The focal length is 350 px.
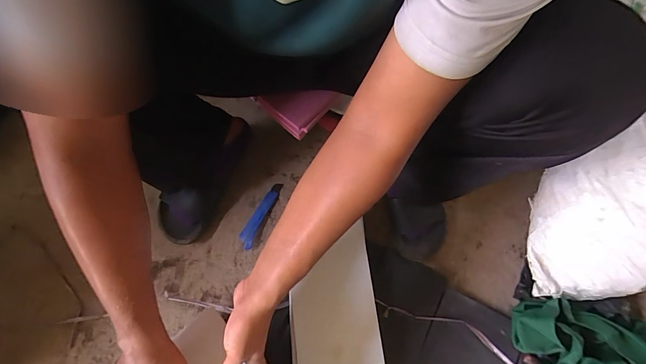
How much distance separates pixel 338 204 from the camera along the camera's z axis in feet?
1.31

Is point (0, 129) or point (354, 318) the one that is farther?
point (0, 129)

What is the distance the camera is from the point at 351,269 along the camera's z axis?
0.68 meters

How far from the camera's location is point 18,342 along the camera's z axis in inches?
26.58

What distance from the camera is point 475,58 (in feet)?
0.98

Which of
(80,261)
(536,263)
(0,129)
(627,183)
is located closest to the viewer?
(80,261)

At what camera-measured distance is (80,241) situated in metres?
0.38

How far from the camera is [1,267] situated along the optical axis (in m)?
0.71

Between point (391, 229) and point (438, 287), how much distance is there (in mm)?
148

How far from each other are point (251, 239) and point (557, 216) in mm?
582

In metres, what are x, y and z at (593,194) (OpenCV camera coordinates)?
(0.447, 0.020, 0.584)

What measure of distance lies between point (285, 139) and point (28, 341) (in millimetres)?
638

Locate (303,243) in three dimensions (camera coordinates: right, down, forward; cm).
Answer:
(-2.3, 7.2, 41.7)

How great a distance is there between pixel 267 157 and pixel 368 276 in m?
0.34

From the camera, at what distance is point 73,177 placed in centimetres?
36.1

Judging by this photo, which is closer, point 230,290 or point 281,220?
point 281,220

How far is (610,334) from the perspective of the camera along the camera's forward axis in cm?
60.9

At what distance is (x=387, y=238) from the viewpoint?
2.387 feet

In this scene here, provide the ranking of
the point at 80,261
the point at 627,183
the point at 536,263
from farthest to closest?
the point at 536,263, the point at 627,183, the point at 80,261

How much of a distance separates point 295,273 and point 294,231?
0.05 metres

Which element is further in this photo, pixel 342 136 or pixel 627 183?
pixel 627 183

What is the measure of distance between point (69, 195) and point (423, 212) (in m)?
0.59

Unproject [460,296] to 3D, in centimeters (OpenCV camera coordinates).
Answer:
(27.4, 22.9, 70.6)
